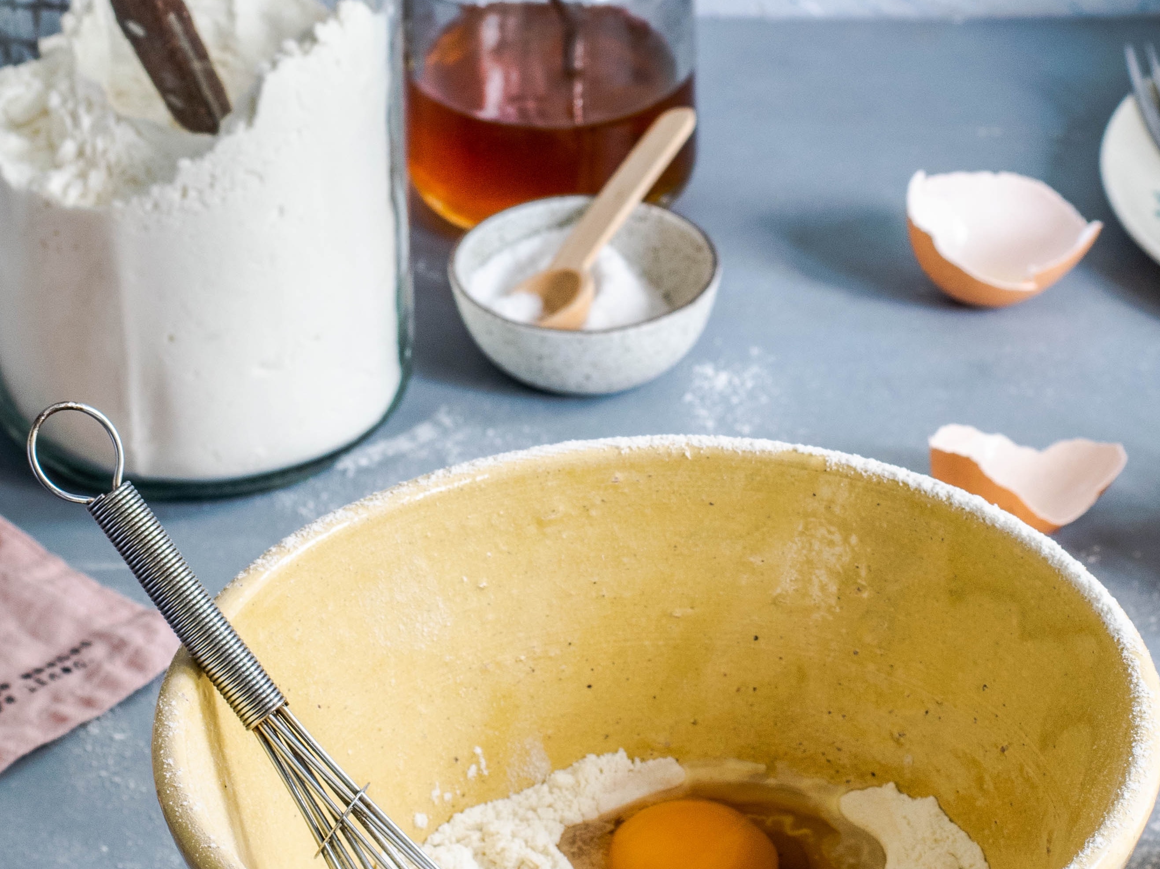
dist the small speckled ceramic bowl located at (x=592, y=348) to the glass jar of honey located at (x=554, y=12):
11 cm
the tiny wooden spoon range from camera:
68 cm
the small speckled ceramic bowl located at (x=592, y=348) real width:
6 cm
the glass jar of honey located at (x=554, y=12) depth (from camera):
71 cm
